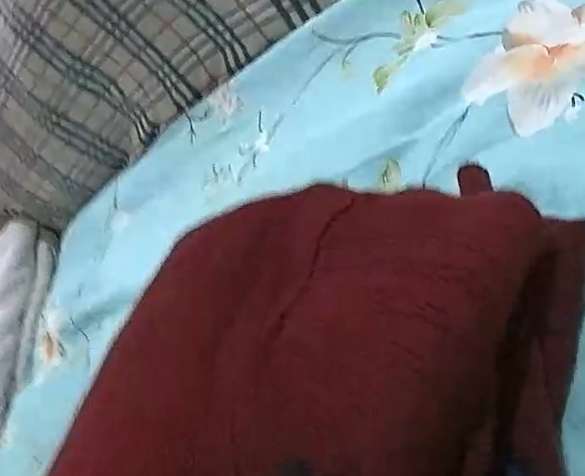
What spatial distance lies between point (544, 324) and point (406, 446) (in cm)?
5.5

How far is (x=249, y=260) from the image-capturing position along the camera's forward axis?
0.667ft

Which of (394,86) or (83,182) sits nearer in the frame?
(394,86)

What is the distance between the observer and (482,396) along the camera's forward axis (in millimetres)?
115

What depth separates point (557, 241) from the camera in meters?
0.145

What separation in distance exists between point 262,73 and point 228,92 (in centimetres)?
4.5

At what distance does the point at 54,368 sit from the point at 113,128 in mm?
275

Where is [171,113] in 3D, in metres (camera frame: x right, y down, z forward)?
(-0.133, -0.135, 0.535)

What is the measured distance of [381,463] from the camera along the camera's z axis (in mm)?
108

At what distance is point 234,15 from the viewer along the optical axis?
1.435ft

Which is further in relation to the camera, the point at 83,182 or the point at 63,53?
the point at 83,182

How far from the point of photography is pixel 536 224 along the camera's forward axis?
142 millimetres

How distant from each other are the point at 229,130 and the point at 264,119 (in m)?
0.048

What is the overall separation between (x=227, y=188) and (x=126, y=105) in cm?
22.5

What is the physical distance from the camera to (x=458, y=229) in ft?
0.470

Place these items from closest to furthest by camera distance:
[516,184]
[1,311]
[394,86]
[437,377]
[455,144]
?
[437,377], [516,184], [455,144], [394,86], [1,311]

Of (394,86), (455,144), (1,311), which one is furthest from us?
(1,311)

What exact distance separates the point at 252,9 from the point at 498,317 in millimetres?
392

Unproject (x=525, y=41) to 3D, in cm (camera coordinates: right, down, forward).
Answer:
(11.8, -11.3, 24.6)

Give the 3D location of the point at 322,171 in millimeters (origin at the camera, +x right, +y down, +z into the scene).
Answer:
(18, -42, 325)

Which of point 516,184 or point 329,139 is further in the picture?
point 329,139

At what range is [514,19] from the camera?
0.863ft

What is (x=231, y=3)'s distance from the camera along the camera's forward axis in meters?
0.430
